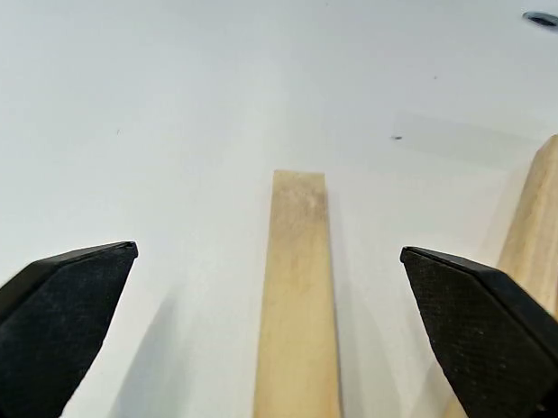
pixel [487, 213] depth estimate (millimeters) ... 153
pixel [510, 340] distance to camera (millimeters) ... 53
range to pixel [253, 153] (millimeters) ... 172
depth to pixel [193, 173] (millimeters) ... 161
